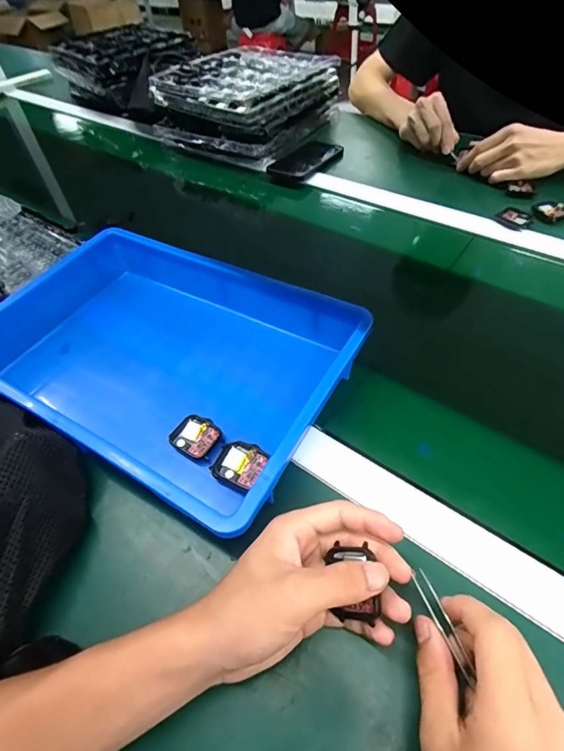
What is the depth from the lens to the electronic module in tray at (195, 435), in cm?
37.6
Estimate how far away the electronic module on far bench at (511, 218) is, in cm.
58.9
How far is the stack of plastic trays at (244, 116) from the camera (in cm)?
82.3
